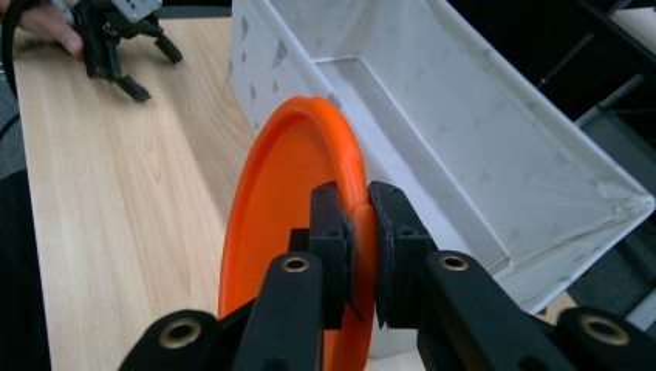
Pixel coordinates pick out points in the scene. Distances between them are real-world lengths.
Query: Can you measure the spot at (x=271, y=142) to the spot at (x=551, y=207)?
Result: ~388mm.
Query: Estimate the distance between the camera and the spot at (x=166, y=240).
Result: ~377mm.
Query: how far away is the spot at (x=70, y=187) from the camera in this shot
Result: ~380mm.
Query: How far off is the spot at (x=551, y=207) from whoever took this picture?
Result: ~424mm.
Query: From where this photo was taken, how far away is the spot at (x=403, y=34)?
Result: ~551mm.
